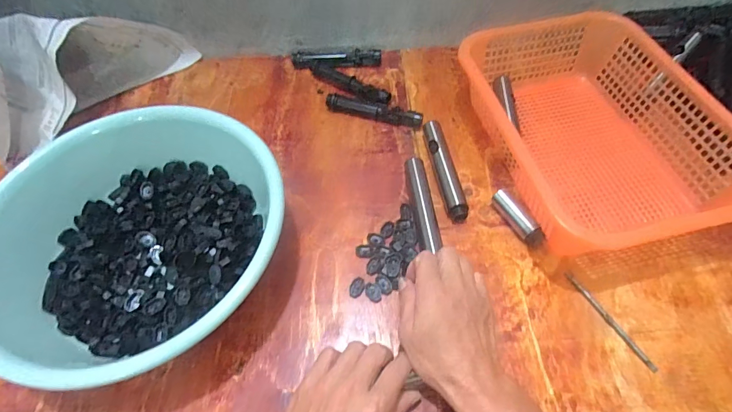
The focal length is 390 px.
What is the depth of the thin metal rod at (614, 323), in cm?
40.3
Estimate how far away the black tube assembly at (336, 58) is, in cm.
62.8
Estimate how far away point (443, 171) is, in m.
0.50
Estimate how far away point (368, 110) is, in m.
0.56
